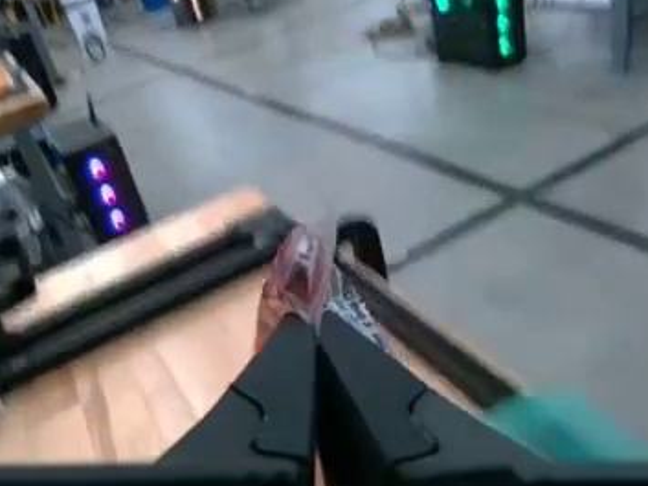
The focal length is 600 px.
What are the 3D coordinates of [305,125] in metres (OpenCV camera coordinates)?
(-0.111, -0.652, 3.317)

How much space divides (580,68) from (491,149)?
0.92m

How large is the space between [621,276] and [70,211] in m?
1.92

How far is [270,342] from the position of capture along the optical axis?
0.296ft

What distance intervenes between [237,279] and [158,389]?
149 mm

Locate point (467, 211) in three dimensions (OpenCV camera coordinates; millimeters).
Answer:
(520, -116, 2272)

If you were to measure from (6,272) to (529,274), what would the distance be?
5.814ft

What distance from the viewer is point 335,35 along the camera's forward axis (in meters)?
4.70

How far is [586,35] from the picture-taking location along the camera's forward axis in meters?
3.52

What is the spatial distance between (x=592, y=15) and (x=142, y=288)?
3.91 meters

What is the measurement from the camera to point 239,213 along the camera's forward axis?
2.274ft

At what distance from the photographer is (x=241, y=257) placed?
0.59 meters

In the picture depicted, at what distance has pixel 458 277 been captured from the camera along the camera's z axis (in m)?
1.96

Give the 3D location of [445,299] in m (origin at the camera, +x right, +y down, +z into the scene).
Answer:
(0.364, 0.174, 1.880)

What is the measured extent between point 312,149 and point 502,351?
5.477ft

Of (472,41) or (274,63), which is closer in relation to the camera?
(472,41)

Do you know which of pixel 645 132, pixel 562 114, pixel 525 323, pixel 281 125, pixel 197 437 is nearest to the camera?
pixel 197 437

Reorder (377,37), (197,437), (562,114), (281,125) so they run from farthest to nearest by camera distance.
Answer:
(377,37) > (281,125) > (562,114) > (197,437)

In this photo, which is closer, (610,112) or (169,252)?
(169,252)

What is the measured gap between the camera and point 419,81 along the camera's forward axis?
350.6cm

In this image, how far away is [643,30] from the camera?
3428 mm

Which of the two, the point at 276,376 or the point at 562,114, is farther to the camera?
the point at 562,114

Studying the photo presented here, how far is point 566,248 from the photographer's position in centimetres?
198.1
